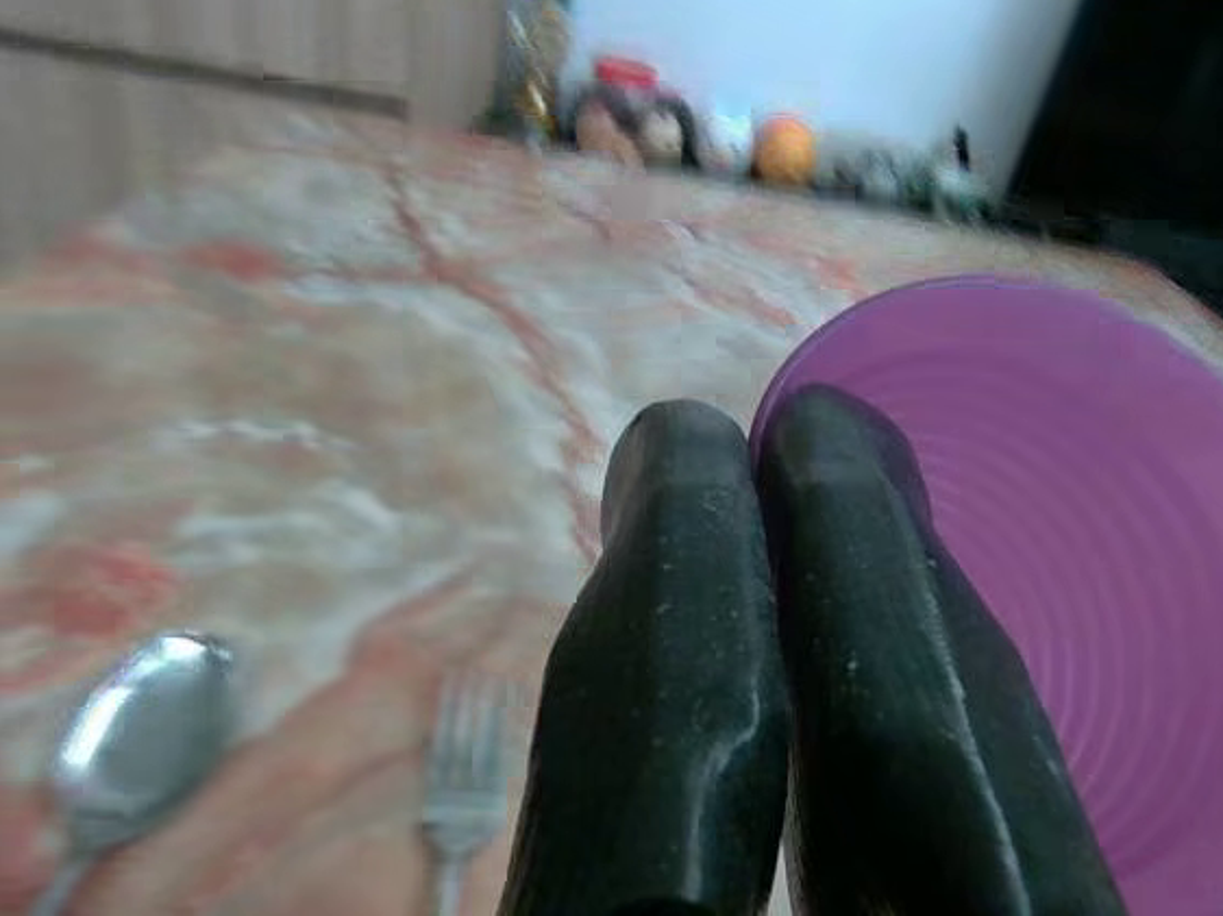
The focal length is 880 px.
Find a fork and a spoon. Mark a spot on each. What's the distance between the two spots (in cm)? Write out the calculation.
Fork: pixel (458, 745), depth ≈ 27.3 cm
Spoon: pixel (138, 732), depth ≈ 24.1 cm
Difference in the image plane ≈ 8.2 cm
Depth difference = 27.3 − 24.1 = 3.2 cm
Distance = √(difference in the image plane² + depth difference²) = √(8.2² + 3.2²) = 8.8 cm
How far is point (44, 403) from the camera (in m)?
0.38
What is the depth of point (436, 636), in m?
0.31
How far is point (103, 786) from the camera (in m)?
0.23
